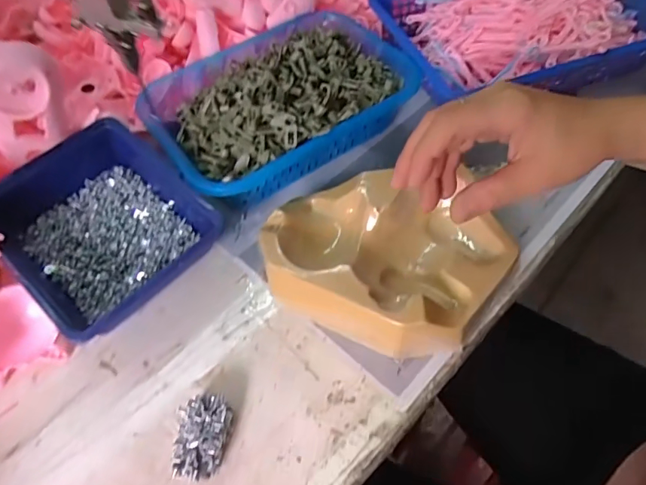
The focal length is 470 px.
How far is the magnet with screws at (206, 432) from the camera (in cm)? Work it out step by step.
Opposite edges: (210, 393), (194, 481)
True size ≈ 6.2 cm
Size in the image = √((210 - 194)² + (481 - 393)²) = 89 px
Distance = focal length × true size / size in the image = 470 × 6.2 / 89 = 32.7 cm
